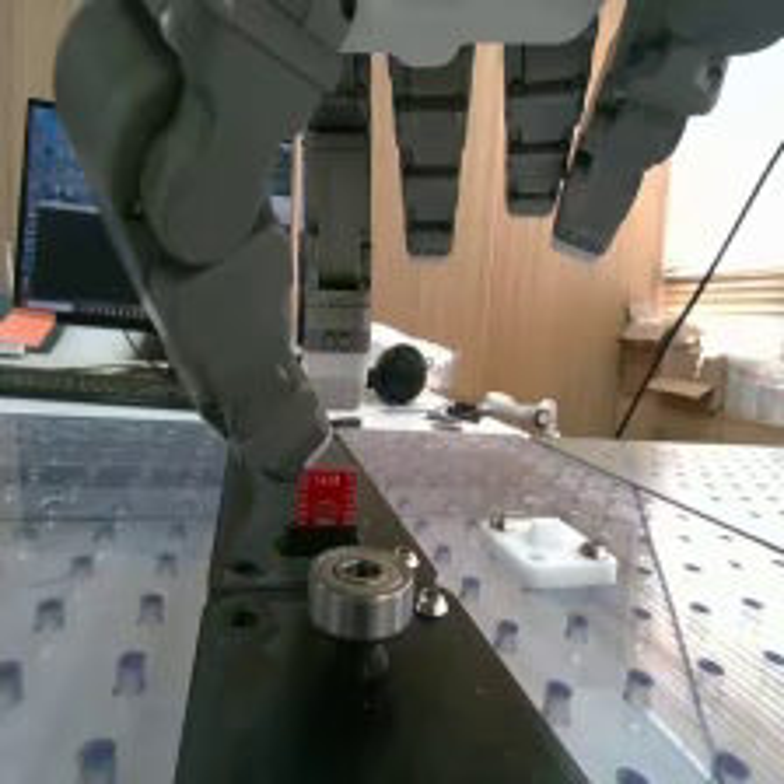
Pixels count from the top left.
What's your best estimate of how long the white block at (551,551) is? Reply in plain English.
The actual length of the white block at (551,551) is close to 1.7 in.
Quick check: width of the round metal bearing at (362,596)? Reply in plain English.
The width across the round metal bearing at (362,596) works out to 0.9 in.
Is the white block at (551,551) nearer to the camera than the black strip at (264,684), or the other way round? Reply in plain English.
Of the black strip at (264,684) and the white block at (551,551), nearest the camera position is the black strip.
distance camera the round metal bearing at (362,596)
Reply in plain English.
The round metal bearing at (362,596) is at a depth of 3.8 in.
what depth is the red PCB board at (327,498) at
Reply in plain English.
The range from the camera to the red PCB board at (327,498) is 6.2 in.
